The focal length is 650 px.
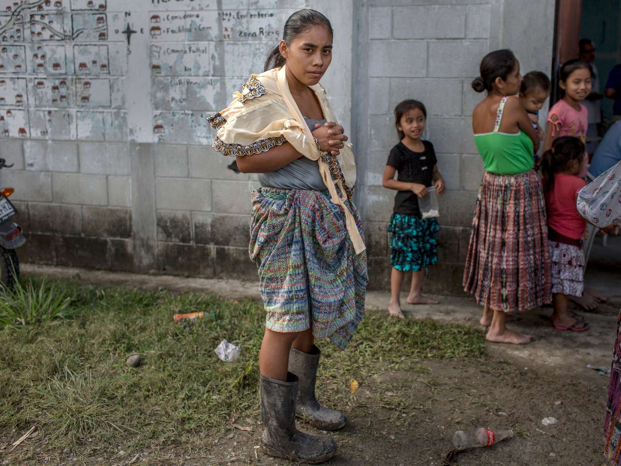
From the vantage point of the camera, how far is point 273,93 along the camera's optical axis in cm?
264

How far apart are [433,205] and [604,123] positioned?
12.4 feet

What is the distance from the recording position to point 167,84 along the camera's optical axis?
535cm

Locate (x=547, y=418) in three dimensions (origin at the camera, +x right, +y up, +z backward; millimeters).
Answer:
(1193, -936, -3262)

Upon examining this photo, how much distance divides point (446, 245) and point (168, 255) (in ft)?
7.80

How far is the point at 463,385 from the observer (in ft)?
11.9

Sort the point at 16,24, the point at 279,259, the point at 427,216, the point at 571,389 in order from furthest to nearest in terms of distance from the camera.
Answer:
the point at 16,24
the point at 427,216
the point at 571,389
the point at 279,259

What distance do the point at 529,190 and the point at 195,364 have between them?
2.32m

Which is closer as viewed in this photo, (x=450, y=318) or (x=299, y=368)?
(x=299, y=368)

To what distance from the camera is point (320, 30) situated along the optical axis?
2631 millimetres

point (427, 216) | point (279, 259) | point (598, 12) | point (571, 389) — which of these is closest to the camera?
point (279, 259)

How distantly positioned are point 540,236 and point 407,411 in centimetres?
153

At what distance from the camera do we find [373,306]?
4.87 meters

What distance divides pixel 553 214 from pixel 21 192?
4.51 m

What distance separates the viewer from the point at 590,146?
6927 millimetres

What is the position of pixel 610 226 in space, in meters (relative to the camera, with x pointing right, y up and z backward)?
(1.80, 0.04, -3.89)

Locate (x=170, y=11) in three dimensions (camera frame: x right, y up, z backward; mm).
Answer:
(-1129, 1793, -5257)

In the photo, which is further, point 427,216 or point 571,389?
point 427,216

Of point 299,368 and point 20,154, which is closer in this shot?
point 299,368

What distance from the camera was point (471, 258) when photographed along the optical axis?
436cm

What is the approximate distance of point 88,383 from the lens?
3.48m

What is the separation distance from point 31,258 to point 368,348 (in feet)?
11.6

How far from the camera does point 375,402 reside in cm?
343
